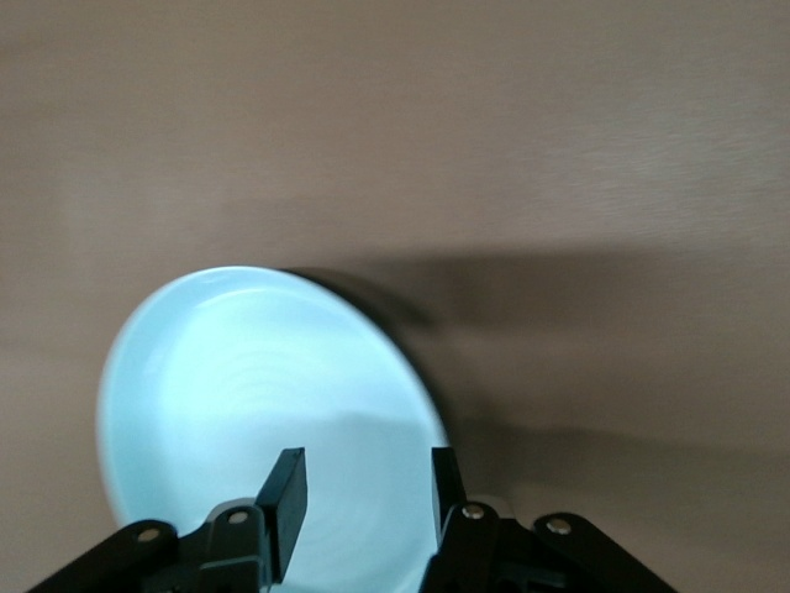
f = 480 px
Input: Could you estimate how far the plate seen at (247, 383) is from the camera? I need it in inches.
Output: 8.2 in
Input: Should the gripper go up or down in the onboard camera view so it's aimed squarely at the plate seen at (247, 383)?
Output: up
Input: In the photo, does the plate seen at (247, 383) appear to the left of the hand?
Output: yes
